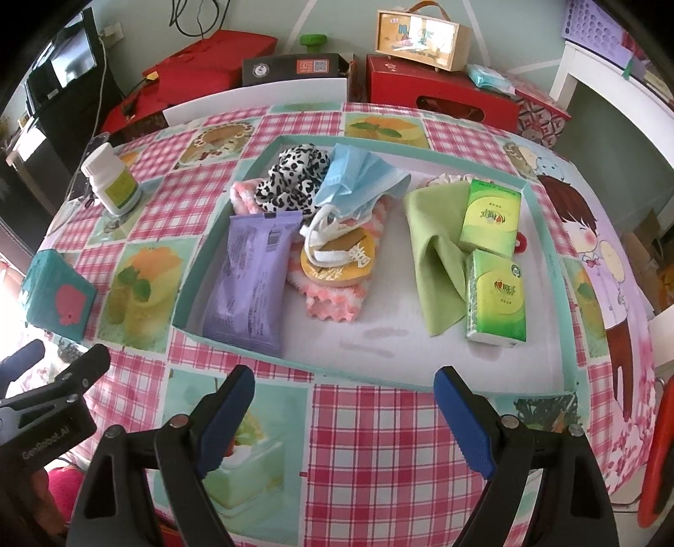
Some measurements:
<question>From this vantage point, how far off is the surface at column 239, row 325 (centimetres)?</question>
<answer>16.1</answer>
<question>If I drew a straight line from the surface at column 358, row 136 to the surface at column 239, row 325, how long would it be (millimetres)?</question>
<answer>274</answer>
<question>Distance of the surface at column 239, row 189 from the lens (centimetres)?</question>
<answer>18.9</answer>
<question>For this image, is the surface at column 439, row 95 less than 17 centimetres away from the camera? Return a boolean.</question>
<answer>false</answer>
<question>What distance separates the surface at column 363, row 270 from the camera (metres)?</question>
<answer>0.160</answer>
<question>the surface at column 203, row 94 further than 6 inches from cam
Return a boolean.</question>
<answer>true</answer>
